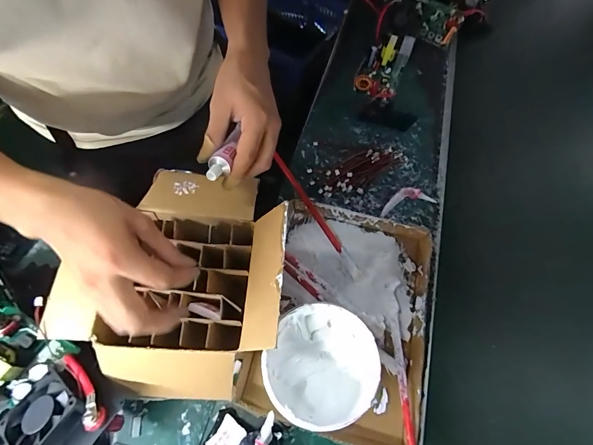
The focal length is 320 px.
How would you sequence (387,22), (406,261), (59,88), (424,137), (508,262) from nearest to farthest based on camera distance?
(59,88) < (406,261) < (424,137) < (387,22) < (508,262)

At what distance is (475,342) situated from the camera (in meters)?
1.083

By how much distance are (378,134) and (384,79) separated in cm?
15.7

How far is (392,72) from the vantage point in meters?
0.739

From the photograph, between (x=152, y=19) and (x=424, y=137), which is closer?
(x=152, y=19)

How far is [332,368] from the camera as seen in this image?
0.399m

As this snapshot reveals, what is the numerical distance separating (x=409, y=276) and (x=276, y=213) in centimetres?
28.9

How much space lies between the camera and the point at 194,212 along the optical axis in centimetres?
39.7

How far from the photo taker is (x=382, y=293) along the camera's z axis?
1.604 ft

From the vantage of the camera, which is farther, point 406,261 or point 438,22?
point 438,22

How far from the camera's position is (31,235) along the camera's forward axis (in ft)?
0.871

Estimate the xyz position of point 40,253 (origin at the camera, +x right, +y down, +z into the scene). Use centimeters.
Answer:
(-38.5, 4.6, 48.1)

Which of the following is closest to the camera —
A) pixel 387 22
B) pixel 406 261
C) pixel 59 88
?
pixel 59 88

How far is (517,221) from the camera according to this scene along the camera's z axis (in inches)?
41.77

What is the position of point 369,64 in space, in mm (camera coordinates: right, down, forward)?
(169, -367, 742)

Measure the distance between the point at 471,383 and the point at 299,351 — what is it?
0.912 metres

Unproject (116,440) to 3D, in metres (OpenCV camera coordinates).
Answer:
(-0.220, 0.266, 0.390)

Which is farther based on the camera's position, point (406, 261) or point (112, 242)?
point (406, 261)

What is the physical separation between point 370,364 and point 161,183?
0.334 metres

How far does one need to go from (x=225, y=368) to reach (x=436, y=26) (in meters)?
0.920

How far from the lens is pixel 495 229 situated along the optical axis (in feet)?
3.712

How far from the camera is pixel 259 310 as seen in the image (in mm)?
295

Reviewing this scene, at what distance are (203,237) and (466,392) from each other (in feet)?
3.540
